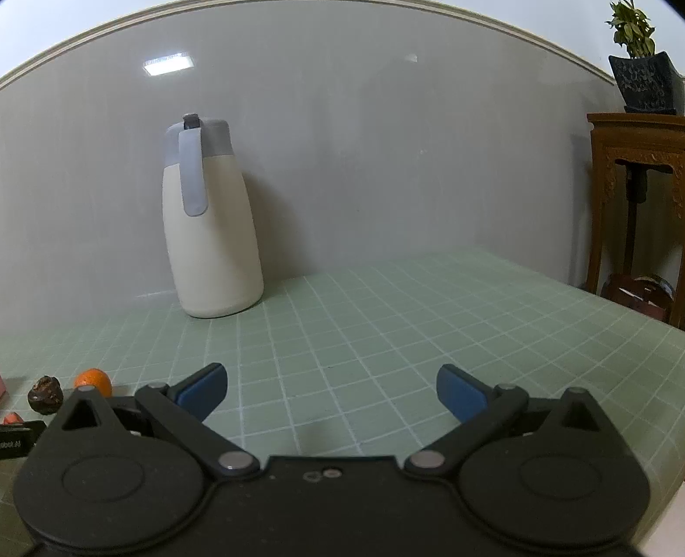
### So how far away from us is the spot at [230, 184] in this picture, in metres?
0.379 metres

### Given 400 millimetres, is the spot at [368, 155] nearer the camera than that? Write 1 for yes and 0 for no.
0

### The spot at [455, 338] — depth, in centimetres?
30.3 centimetres

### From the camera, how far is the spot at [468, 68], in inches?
21.2 inches

